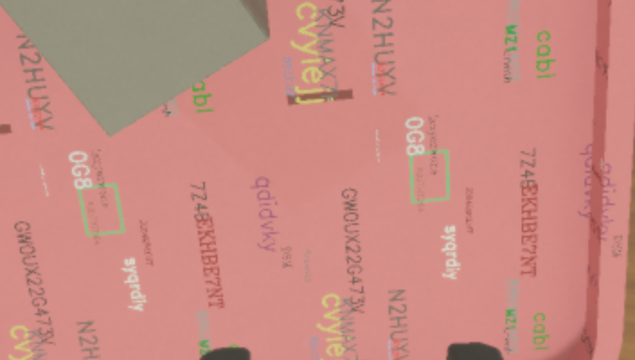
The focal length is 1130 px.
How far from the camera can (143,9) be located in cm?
20.6

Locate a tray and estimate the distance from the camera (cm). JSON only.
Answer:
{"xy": [256, 193], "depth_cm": 27.2}

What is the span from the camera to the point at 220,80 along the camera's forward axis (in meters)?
0.256

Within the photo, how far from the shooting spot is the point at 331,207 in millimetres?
275

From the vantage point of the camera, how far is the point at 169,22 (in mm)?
208

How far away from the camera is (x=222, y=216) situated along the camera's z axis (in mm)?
274

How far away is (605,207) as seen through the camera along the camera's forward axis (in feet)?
0.886

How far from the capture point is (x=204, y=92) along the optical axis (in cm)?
25.7
